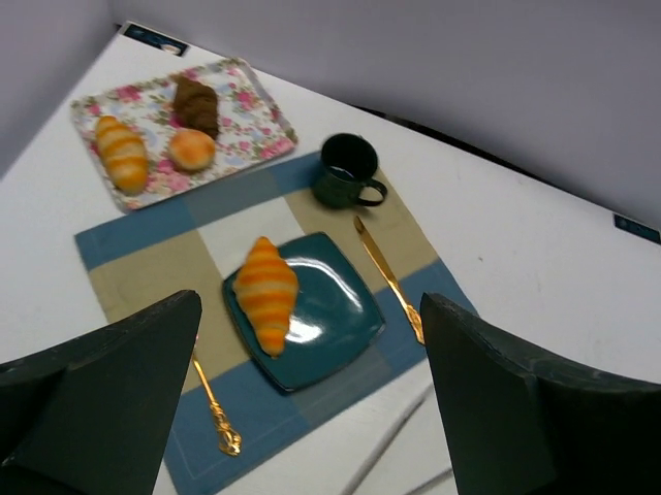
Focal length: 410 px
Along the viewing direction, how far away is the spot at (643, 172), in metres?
0.711 metres.
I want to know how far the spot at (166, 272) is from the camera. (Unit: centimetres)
54.0 centimetres.
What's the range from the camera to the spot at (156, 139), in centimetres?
61.9 centimetres.
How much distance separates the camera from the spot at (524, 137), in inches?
28.5 inches.
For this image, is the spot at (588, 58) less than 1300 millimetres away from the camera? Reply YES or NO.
YES.
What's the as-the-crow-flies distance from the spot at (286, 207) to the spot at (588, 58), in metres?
0.485 metres.
